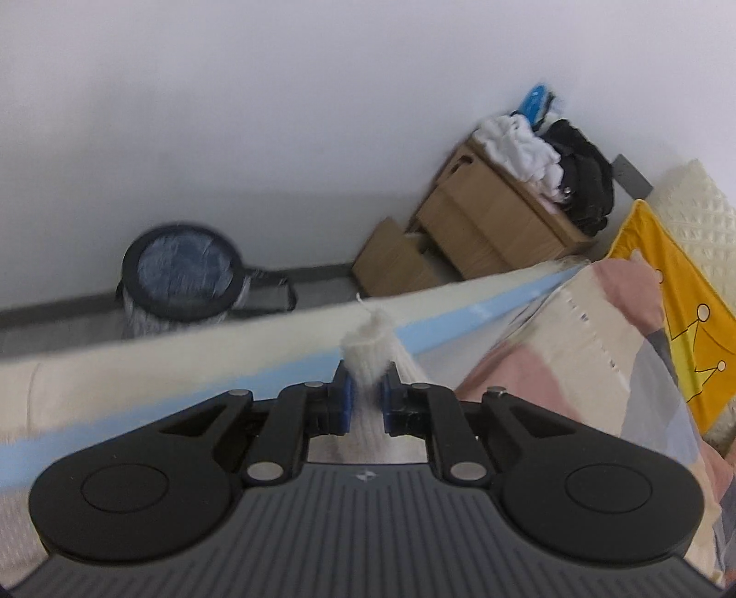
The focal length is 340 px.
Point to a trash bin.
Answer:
[182,275]

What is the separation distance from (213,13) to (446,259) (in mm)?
899

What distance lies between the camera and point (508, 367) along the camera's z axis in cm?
29.5

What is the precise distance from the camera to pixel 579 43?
0.70m

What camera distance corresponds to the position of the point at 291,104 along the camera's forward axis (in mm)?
553

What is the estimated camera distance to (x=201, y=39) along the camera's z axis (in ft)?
1.21

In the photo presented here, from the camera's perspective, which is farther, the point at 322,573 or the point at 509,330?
the point at 509,330

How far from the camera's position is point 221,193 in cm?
63.6

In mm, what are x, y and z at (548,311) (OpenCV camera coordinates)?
(239, 27, 415)

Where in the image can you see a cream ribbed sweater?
(368,349)

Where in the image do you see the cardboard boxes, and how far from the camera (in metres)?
[486, 221], 0.870 metres

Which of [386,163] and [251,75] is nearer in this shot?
[251,75]

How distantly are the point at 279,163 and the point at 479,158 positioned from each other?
0.53 meters

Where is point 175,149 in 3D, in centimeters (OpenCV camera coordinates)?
(-33.6, -24.8, 50.2)

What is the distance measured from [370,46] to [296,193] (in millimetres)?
361

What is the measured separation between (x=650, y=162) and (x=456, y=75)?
0.78m

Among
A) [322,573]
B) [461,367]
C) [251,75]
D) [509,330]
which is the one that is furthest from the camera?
[251,75]

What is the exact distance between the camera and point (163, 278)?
550 millimetres

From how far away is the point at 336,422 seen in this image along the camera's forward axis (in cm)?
9.7

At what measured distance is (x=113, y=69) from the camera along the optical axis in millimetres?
323
